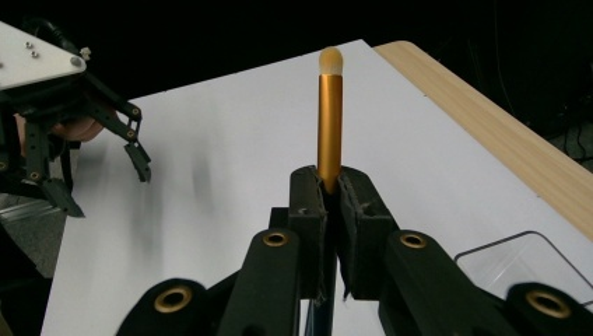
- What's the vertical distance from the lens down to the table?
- 0.283 meters.
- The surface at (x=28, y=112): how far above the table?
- 0.152 meters.
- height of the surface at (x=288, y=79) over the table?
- 0.000 meters.
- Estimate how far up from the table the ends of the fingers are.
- 0.194 meters.
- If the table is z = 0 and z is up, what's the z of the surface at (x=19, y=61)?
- 0.192 meters.
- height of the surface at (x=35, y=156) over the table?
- 0.126 meters.
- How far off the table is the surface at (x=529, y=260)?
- 0.081 meters.
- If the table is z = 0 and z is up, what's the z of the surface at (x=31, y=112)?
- 0.151 meters.
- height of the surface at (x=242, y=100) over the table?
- 0.000 meters.
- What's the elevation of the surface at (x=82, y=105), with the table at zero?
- 0.139 meters.
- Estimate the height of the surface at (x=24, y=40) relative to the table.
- 0.201 meters.
